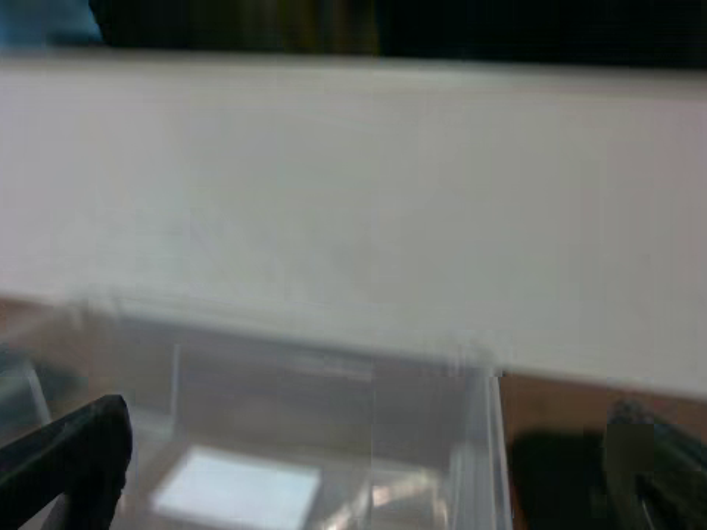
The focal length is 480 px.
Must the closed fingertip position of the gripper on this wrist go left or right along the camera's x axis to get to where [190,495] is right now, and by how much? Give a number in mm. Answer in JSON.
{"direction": "left", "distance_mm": 139}

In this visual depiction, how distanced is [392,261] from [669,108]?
0.35m

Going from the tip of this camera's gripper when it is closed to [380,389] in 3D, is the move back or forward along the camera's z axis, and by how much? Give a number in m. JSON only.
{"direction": "forward", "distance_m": 0.320}

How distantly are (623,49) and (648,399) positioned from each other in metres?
0.42

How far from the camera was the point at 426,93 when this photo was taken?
551 mm

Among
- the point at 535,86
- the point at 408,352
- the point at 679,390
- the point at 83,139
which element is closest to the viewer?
the point at 408,352

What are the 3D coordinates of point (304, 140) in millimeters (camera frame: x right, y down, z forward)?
(-61, -156, 599)

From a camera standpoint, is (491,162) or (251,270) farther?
(251,270)

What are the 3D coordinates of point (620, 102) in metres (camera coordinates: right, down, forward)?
(0.292, -0.178, 0.510)

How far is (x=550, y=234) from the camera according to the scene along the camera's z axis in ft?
1.86

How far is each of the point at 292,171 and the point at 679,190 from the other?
1.493ft

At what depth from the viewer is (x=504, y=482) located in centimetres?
25.1

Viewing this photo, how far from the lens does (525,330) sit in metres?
0.61

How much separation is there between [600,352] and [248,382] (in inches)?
17.24

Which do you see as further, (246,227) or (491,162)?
(246,227)

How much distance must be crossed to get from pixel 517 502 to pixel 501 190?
337mm

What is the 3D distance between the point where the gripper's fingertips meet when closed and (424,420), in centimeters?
34.1

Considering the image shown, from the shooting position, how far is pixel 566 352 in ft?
1.99

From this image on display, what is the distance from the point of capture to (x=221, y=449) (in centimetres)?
46.1

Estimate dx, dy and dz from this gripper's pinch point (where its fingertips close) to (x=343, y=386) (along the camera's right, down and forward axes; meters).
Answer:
(-0.011, 0.073, 0.328)

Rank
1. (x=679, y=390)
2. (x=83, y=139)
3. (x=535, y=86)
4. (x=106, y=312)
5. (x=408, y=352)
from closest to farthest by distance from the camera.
(x=408, y=352)
(x=106, y=312)
(x=535, y=86)
(x=679, y=390)
(x=83, y=139)

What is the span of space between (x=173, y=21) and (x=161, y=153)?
0.583 feet

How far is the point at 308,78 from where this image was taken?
0.58 m

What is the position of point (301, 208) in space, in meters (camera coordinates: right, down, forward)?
(-0.068, -0.074, 0.626)

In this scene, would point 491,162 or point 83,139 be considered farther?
point 83,139

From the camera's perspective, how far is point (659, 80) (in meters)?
0.50

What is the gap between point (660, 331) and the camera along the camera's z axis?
57.1 centimetres
